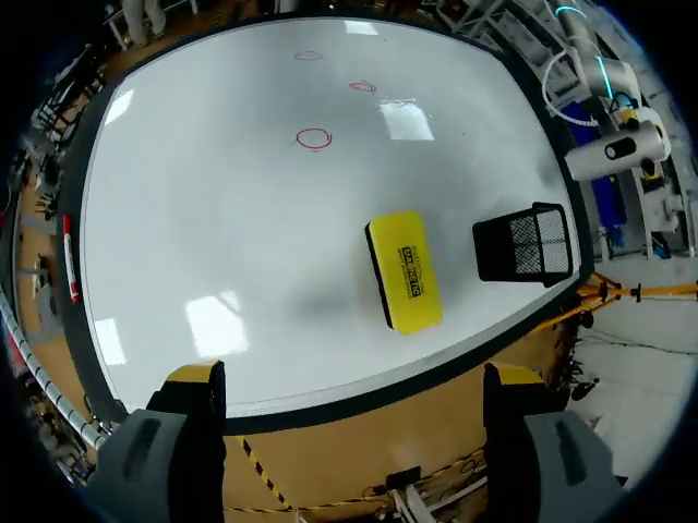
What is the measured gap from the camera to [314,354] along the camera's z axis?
0.677 ft

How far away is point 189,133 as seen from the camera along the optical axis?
18.3 centimetres

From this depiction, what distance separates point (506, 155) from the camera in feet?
0.915

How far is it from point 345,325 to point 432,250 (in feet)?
0.396

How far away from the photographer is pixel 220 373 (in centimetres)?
8.3

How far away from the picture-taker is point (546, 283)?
167 millimetres

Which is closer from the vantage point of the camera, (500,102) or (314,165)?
(314,165)

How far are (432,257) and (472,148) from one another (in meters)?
0.179

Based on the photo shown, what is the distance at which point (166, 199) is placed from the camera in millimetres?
177

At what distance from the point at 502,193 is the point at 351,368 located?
0.303 metres

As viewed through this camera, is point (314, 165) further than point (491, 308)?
No

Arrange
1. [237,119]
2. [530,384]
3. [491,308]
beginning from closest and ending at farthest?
[530,384] → [237,119] → [491,308]

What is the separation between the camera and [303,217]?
0.210m

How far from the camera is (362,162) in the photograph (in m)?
0.225

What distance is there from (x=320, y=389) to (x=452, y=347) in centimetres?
15.5

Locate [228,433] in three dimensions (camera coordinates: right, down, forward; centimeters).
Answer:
(-14.7, 19.3, 18.4)

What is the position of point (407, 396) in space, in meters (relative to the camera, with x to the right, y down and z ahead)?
(0.060, 0.149, 0.230)

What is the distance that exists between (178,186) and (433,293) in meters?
0.285

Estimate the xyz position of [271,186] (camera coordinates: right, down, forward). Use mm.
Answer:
(-82, -78, 204)

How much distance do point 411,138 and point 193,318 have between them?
31.1 centimetres

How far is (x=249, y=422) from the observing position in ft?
0.624

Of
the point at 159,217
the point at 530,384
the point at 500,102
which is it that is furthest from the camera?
the point at 500,102

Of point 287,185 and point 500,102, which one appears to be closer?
point 287,185
